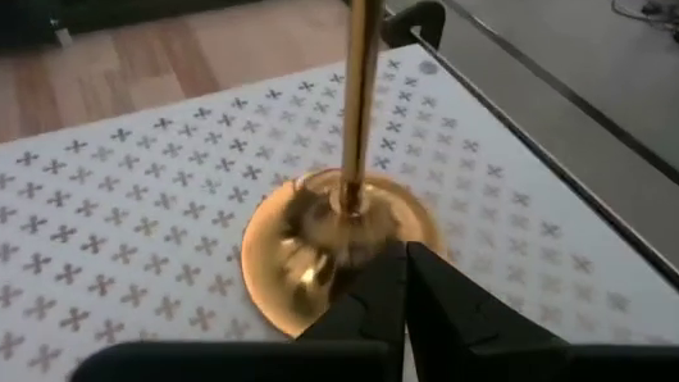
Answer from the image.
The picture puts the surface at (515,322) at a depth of 6.2cm.
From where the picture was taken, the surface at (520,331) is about 5.9cm away.
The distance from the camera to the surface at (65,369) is 11.5cm.
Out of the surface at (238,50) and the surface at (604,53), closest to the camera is the surface at (238,50).
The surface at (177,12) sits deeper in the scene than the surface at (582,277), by 34.6cm.
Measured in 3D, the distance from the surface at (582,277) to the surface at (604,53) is 245.5cm.
